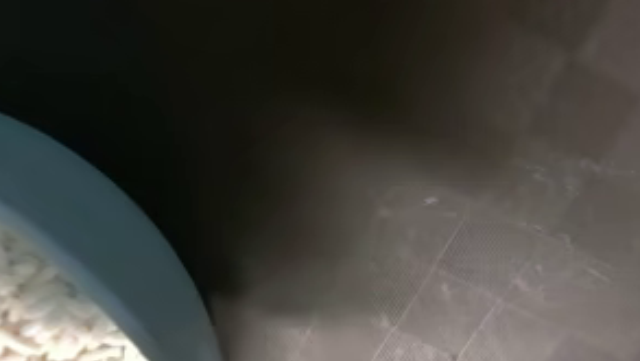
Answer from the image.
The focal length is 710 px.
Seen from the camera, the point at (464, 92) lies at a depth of one hundred three millimetres.
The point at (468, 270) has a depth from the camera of one hundred twelve millimetres.
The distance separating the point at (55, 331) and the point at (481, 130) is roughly seventy millimetres.
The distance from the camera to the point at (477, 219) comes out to one hundred nine millimetres.
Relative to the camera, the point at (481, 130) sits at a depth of one hundred five millimetres.
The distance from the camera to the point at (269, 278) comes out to one hundred twelve millimetres.
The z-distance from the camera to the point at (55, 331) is one hundred five millimetres.
